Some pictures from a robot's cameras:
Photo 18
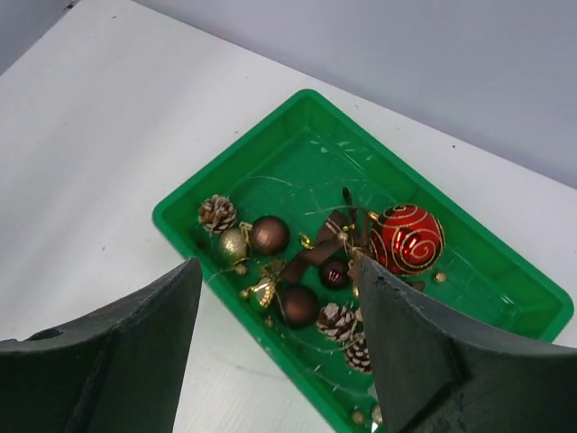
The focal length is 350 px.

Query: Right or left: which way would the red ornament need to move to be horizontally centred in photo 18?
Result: left
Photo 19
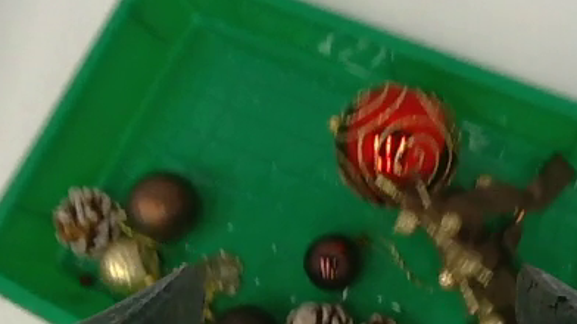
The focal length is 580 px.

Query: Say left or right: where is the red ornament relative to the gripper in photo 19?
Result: right
